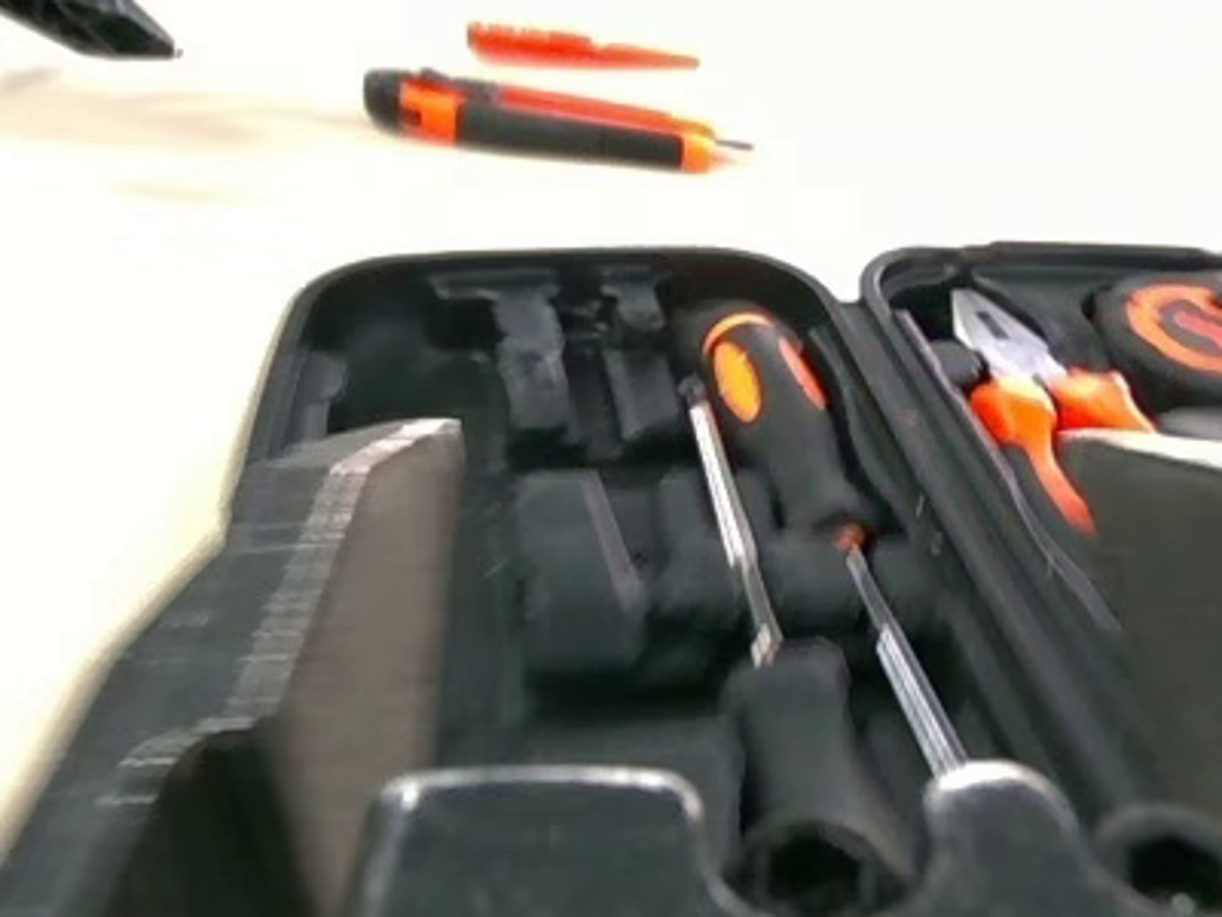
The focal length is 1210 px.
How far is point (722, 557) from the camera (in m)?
0.231
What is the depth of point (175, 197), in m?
0.390
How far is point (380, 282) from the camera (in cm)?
30.6
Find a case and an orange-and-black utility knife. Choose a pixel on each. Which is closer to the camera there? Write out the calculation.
Case: pixel (441, 848), depth ≈ 5.5 cm
Orange-and-black utility knife: pixel (429, 105), depth ≈ 42.8 cm
Depths: 5.5 < 42.8
Answer: case
